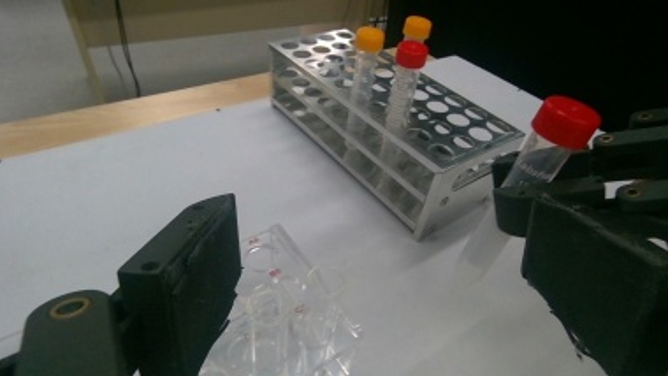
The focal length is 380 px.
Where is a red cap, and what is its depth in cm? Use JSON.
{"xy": [566, 122], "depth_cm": 13.3}
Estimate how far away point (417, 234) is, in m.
0.305
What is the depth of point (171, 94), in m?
0.473
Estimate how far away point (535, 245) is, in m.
0.094
